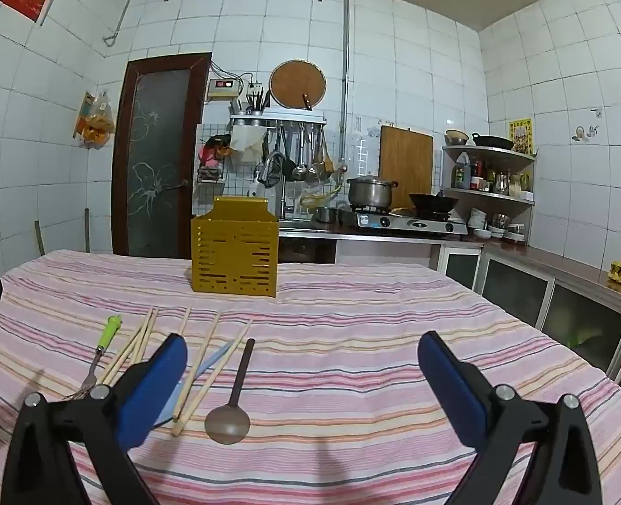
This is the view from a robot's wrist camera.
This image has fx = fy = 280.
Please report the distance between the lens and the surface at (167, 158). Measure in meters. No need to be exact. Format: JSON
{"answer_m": 1.60}

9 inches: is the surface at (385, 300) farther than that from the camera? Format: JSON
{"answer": true}

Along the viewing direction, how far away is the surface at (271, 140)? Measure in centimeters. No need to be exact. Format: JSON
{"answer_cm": 162}

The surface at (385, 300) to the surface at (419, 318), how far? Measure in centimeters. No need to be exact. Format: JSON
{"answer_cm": 9}

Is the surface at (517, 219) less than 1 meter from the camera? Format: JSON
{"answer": false}

